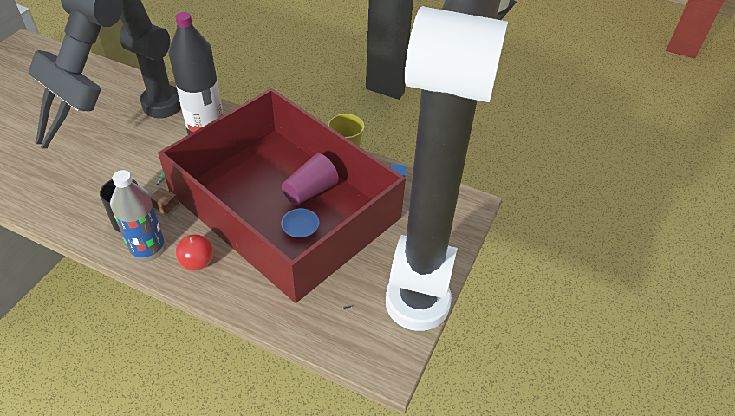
Say the depth of the cup at 310,179. Report lengths in centimetres.
=> around 131 cm
Determine whether the bottle at 136,218 is positioned farther from the camera than the point at 49,147. True or false?
=> false
What's the camera's distance to the point at 101,109? Report lengths in centimetres.
=> around 153 cm
Depth reading at the block at 164,200? Report lengths in centimetres.
=> around 131 cm
Is the separation between the bowl at 300,223 and the camera under 97 cm? True or false?
=> false
Please identify which of the point at 550,135 and the point at 613,337 is nearest the camera.
=> the point at 613,337
So how far away from us is the point at 347,157 in this picture? Report lengths in centimetres.
=> around 134 cm
